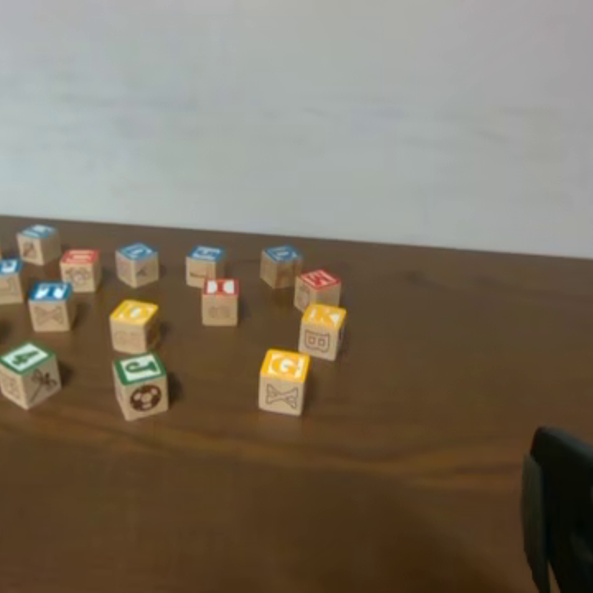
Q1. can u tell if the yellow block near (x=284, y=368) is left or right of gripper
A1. Right, I think.

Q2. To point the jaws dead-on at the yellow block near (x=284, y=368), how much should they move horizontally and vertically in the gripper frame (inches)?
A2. The gripper should go 1.1 in to the right and 4.8 in down.

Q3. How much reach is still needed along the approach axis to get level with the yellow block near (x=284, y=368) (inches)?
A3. I'd say 9.2 in.

